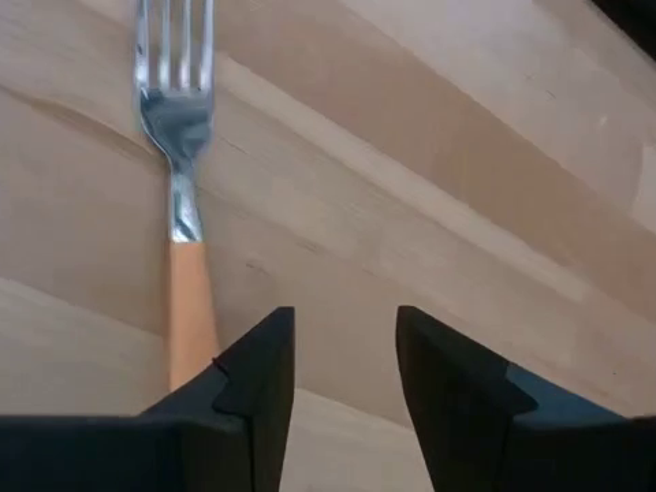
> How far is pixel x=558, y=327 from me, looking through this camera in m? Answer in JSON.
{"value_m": 0.206}
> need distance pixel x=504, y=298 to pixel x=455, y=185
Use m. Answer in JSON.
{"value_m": 0.053}
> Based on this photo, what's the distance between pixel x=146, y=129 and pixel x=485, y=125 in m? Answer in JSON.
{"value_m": 0.136}
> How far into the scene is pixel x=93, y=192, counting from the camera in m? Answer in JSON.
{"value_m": 0.121}
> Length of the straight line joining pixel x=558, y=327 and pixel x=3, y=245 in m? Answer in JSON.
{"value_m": 0.215}
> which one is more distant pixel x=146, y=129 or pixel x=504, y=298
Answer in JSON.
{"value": "pixel x=504, y=298"}
